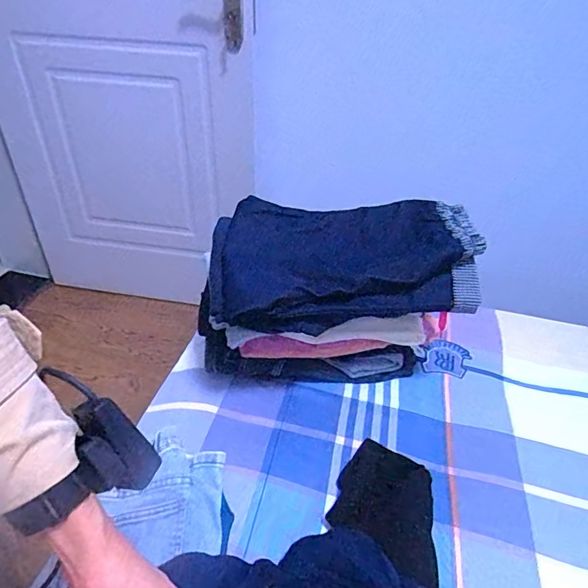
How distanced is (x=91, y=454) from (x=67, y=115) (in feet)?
4.53

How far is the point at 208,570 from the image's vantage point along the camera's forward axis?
478mm

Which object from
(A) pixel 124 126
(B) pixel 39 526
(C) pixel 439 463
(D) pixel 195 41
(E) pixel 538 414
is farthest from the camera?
(A) pixel 124 126

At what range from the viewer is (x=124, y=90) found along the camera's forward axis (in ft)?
4.35

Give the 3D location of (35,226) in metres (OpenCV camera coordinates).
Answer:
(-0.923, -0.242, 1.642)

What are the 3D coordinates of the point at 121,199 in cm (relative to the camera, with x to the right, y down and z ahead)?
(-58.1, -31.7, 154.6)

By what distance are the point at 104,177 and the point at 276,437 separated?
1184 mm

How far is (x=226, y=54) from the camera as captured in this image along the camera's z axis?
116.4 cm

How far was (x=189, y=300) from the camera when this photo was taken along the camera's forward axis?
168.5 cm

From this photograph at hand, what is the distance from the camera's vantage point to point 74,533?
294mm

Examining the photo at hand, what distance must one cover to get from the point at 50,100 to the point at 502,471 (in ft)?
4.89

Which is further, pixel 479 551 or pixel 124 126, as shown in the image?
pixel 124 126

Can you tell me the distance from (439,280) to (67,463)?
0.49 metres

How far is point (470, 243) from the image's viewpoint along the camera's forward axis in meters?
0.63

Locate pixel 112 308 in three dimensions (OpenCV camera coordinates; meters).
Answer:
(-0.665, 0.054, 1.687)

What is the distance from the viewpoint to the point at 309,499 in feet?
1.97

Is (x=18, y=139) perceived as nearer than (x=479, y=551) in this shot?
No

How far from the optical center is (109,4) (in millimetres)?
1189

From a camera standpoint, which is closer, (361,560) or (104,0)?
(361,560)

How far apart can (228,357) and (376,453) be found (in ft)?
0.95

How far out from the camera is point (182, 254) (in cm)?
159.3

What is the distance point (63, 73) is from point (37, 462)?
4.457ft

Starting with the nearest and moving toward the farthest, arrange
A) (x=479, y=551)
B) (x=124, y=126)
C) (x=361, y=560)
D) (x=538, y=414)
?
(x=361, y=560)
(x=479, y=551)
(x=538, y=414)
(x=124, y=126)
